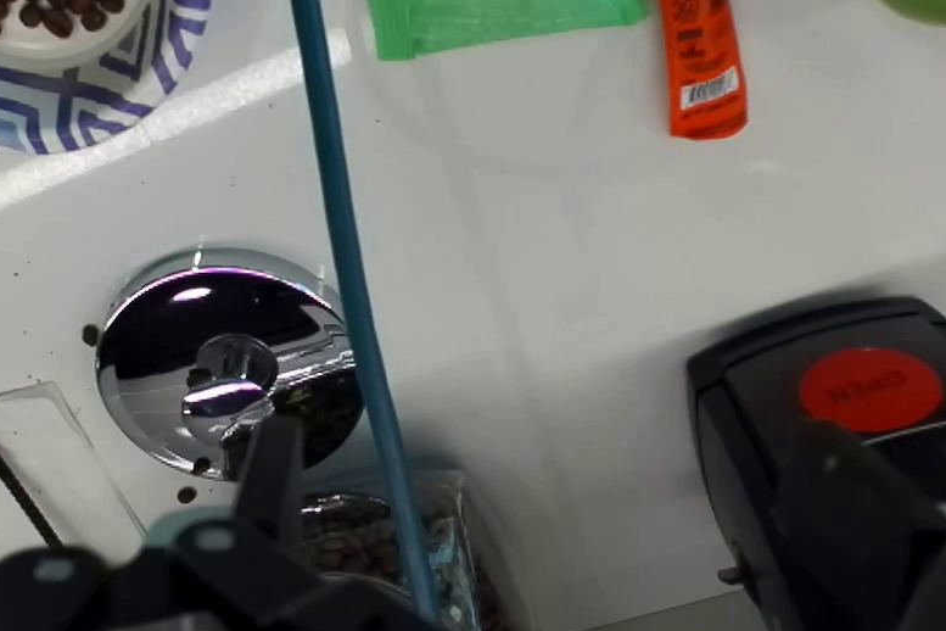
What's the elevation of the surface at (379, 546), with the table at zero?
6.3 cm
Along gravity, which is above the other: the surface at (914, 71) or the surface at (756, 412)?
the surface at (756, 412)
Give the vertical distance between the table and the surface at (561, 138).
0.0 cm
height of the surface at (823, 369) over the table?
5.4 cm
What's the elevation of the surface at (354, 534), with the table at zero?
5.6 cm
